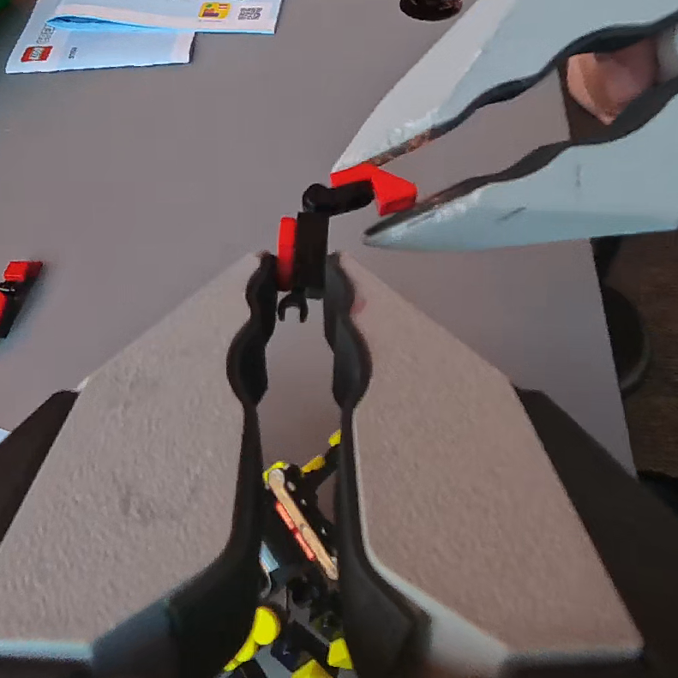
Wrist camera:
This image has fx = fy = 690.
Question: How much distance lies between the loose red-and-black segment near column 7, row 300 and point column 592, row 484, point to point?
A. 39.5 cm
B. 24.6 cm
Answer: B. 24.6 cm

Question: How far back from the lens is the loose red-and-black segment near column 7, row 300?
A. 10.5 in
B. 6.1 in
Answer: A. 10.5 in

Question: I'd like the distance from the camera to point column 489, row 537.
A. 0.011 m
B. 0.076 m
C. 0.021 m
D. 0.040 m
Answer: B. 0.076 m

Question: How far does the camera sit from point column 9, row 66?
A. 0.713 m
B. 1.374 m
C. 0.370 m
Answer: C. 0.370 m

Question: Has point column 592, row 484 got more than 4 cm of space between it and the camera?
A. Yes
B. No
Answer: A. Yes

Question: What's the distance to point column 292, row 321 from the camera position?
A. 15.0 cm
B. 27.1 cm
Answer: B. 27.1 cm

